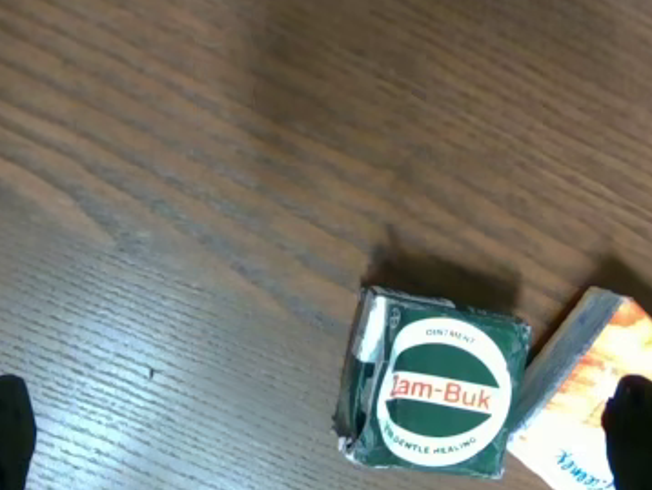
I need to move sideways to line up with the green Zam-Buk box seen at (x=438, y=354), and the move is five centimetres right.
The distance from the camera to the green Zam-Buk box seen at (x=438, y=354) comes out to twenty-one centimetres.
